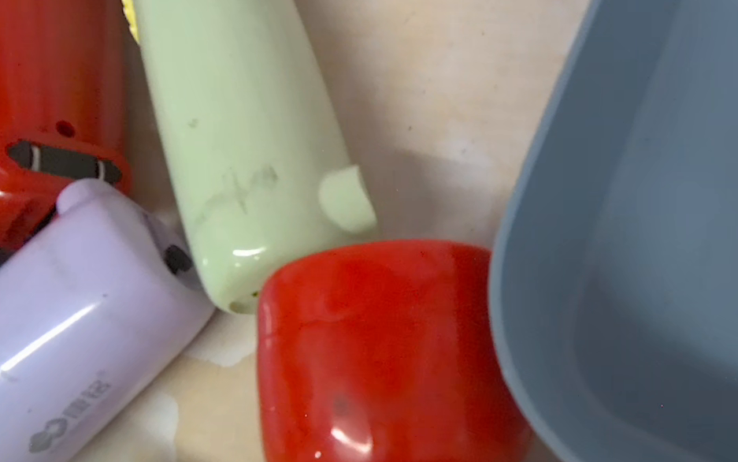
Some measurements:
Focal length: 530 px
**How much farther into the scene does pixel x=232, y=64 lie than pixel x=661, y=329?**
0.024 metres

**Which of pixel x=116, y=448 and pixel x=375, y=275 is at the greater distance from the camera?**
Pixel x=116, y=448

**Please give distance of pixel x=116, y=448 from pixel x=232, y=64.**
0.091 metres

**Which is farther away in this picture, pixel x=463, y=328 or pixel x=709, y=30?**
Pixel x=709, y=30

**how far apart pixel x=661, y=329 and pixel x=663, y=216**
0.022 metres

**how far away is pixel x=375, y=275 from pixel x=463, y=328**
0.016 metres

